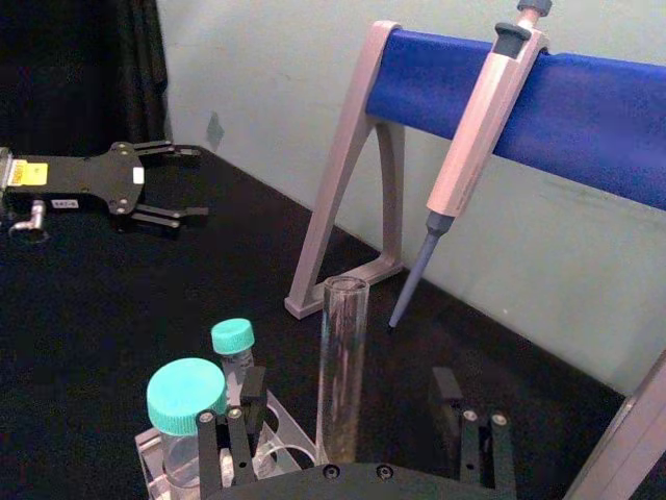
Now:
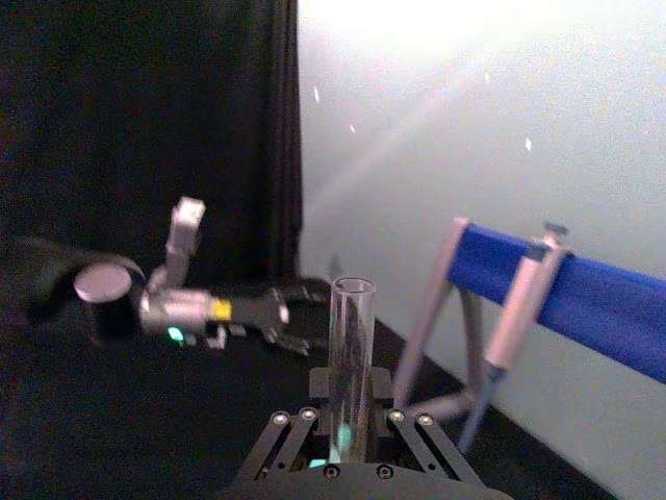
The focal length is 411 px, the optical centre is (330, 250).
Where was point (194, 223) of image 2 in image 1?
out of view
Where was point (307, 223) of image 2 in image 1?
[173, 72]
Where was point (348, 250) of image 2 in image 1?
[229, 103]
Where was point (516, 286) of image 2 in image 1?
[477, 98]
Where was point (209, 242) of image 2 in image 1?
[36, 100]
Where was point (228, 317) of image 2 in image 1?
[43, 183]
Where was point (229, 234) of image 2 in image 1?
[65, 90]
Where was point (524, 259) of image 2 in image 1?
[491, 57]
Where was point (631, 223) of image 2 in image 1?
[602, 18]
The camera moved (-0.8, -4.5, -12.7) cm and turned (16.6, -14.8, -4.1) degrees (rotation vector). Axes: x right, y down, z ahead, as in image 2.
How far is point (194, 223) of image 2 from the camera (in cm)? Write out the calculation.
Same point in image 1: out of view, so can't triangulate
Depth by eye ≈ 40.7 cm
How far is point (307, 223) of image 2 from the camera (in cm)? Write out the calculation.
Same point in image 1: (173, 72)
Lens distortion: small
Corrected for the turn = (173, 72) rotated by (-16.6, 14.8, 4.1) degrees = (301, 201)
Disparity in y = 201 − 223 = -22 px
Pixels from centre = 201 − 250 = -49 px
Depth = (focal length × move down − pixels from centre × move ahead) ÷ disparity = (411 × (-4.5) − (-49) × (-12.7)) ÷ (-22) = (-1849.5 − 622.3) ÷ (-22) = -2471.8 ÷ (-22) = 112.4 cm
